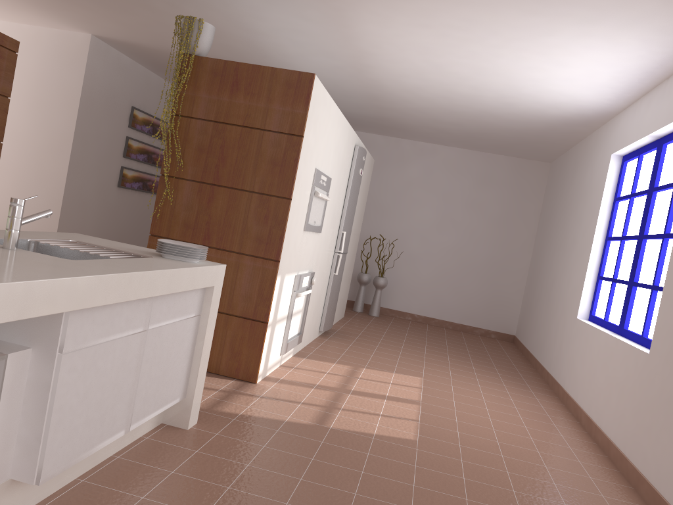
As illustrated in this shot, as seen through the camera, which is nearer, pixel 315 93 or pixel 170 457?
pixel 170 457

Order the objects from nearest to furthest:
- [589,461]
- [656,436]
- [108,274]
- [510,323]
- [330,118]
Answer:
1. [108,274]
2. [656,436]
3. [589,461]
4. [330,118]
5. [510,323]

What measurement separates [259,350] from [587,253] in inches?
122

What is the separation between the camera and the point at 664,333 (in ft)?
10.5

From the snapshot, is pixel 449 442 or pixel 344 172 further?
pixel 344 172

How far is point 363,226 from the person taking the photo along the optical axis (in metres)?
8.35

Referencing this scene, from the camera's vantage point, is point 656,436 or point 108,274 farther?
point 656,436

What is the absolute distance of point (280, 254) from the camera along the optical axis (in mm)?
3696

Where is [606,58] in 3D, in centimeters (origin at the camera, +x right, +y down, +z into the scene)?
(177, -127, 381)

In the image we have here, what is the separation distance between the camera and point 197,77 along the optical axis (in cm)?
377

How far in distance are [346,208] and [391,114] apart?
5.70ft

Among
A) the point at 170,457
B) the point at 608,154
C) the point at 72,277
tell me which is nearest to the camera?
the point at 72,277

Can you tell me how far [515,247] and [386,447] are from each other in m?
5.53

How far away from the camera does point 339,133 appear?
477cm

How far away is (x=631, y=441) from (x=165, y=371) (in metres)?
2.63

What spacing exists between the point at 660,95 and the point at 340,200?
269 cm

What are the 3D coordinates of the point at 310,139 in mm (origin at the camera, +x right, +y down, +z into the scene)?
(-172, -751, 3862)

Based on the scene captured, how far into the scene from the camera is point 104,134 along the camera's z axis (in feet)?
20.7

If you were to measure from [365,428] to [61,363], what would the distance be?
195 centimetres

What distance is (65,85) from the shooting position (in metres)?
5.81

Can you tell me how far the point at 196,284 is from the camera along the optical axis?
8.27 ft

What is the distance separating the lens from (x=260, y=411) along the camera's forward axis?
3231mm

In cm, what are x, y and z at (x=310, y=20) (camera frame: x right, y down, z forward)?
(-19, -166, 417)
